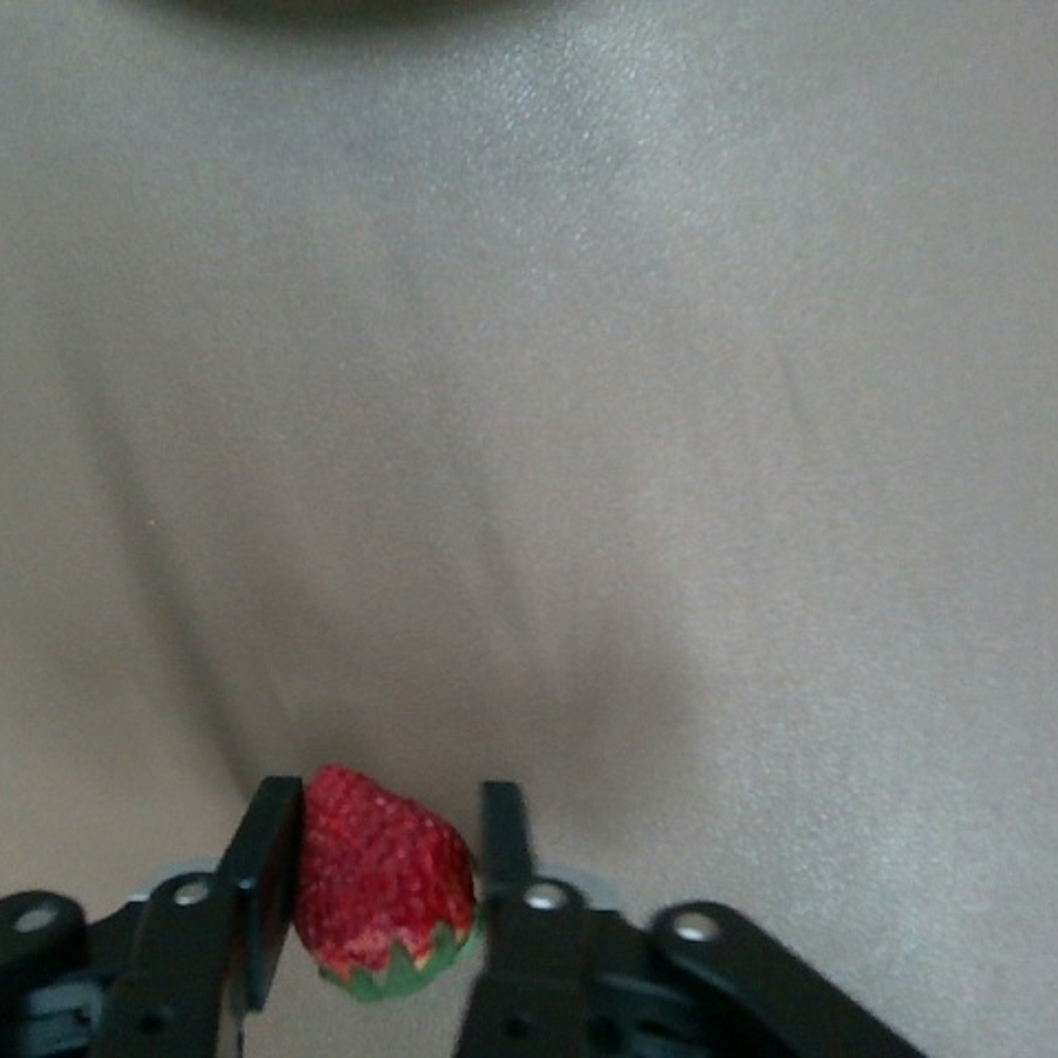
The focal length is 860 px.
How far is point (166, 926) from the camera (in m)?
0.109
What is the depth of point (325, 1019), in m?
0.163
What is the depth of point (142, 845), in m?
0.167
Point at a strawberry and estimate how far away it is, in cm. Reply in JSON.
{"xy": [380, 882], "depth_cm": 13.7}
